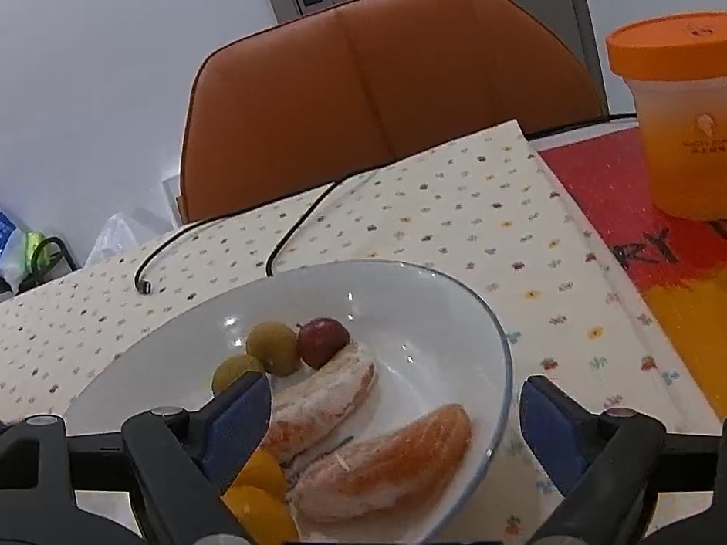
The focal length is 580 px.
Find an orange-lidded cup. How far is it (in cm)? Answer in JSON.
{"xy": [694, 72], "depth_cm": 25.3}
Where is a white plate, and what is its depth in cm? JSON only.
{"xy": [437, 343], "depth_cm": 23.8}
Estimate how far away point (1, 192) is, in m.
1.722
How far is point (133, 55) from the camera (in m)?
1.569
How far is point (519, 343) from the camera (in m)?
0.254
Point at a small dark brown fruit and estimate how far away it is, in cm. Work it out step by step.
Position in the image: (322, 336)
Edge pixels: (300, 357), (339, 322)
Apparent size = √((339 - 300)² + (357 - 322)²) = 52 px
True size ≈ 2.5 cm
Depth = focal length · true size / apparent size = 580 · 2.5 / 52 = 27.9 cm
